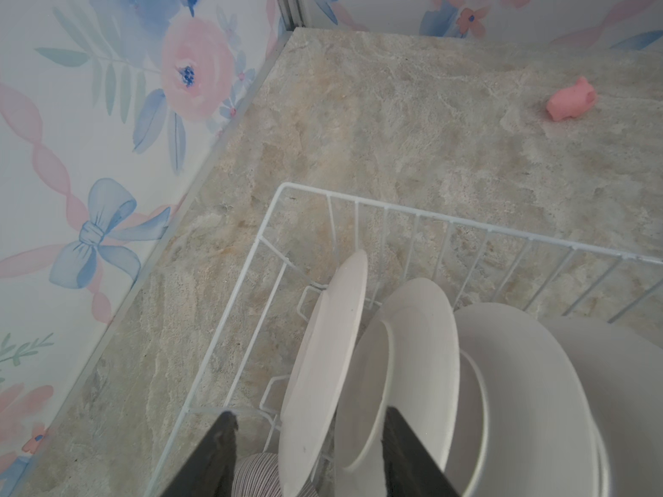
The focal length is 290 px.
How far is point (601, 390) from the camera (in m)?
0.153
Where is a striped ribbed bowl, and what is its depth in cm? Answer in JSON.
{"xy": [256, 483], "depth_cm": 23.9}
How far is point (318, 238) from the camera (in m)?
0.372
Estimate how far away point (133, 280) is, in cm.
44.7
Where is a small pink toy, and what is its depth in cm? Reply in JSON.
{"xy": [573, 100], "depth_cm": 32.0}
